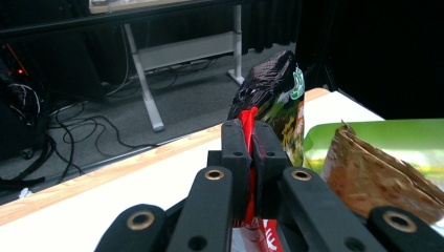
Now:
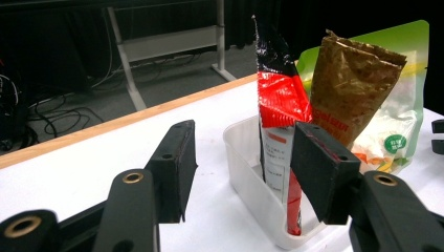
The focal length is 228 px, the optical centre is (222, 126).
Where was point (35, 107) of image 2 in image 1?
[55, 114]
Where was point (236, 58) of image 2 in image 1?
[253, 63]
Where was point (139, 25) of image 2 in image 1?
[155, 32]
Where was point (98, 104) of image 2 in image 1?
[114, 112]
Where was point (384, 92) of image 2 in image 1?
hidden
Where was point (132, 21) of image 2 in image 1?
[148, 28]
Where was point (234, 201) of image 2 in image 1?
out of view
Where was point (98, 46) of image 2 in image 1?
[115, 54]
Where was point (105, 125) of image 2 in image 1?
[98, 174]
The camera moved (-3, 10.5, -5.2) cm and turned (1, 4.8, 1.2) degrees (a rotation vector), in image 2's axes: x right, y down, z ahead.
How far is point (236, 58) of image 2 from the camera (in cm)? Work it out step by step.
In image 1: (253, 63)
Lens distortion: small
Without the rotation = (253, 63) rotated by (-1, -4.8, -1.2) degrees = (232, 67)
Shift in y = 67 - 58 = 9 px, too small to triangulate
Estimated depth ≈ 219.1 cm
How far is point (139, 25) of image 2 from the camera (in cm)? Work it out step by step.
In image 1: (155, 32)
Lens distortion: small
Without the rotation = (155, 32) rotated by (-1, -4.8, -1.2) degrees = (132, 36)
Shift in y = 36 - 25 = 11 px
Pixels from centre = 36 - 126 = -90 px
Depth = (focal length · move down - pixels from centre · move ahead) / shift = (228 · 10.5 - (-90) · (-5.2)) / 11 = (2394 - 468) / 11 = 1926 / 11 = 175.1 cm
